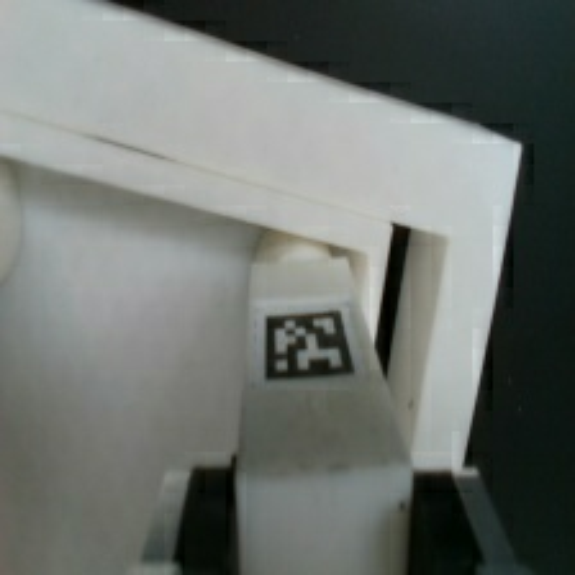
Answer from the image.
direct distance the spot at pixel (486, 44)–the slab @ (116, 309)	6 inches.
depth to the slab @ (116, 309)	6 inches.
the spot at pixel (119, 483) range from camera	7 inches.
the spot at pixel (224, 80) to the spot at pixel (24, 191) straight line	3 inches.
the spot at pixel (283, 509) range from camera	3 inches.
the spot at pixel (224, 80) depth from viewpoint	5 inches.
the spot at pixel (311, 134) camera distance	5 inches.
